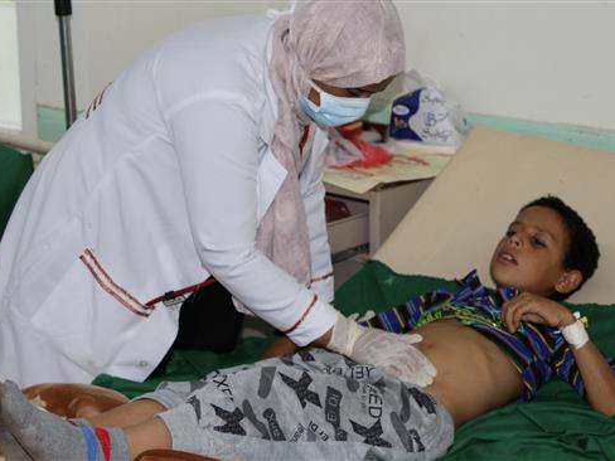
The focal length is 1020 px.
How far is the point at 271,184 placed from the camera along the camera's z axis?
2.02 m

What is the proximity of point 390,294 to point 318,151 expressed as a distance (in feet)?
1.81

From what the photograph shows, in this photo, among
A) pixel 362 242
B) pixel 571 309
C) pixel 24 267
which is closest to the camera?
pixel 24 267

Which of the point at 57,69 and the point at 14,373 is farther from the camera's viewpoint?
the point at 57,69

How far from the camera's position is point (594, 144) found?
309 centimetres

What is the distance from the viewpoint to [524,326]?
89.4 inches

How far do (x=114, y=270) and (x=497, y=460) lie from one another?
0.83 m

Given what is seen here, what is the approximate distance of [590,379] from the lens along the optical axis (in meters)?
2.12

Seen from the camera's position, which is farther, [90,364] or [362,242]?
[362,242]

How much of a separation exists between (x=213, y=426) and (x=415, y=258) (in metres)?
1.16

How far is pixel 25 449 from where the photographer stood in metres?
1.48

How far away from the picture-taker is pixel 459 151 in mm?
3012

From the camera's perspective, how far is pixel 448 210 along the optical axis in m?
2.84

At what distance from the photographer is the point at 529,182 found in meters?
2.81

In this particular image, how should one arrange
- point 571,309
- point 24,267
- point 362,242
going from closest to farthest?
point 24,267, point 571,309, point 362,242

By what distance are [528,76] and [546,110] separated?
120 millimetres

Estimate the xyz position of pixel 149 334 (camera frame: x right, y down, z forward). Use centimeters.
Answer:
(-32, 21, 208)

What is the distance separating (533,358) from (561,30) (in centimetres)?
127

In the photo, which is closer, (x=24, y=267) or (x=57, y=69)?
(x=24, y=267)

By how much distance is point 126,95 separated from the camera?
1968 mm

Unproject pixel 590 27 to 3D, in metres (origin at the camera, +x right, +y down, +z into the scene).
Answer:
(0.85, -0.61, 3.03)

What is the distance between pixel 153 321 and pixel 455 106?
1554 millimetres

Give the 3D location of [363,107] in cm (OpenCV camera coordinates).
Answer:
(11, -24, 197)
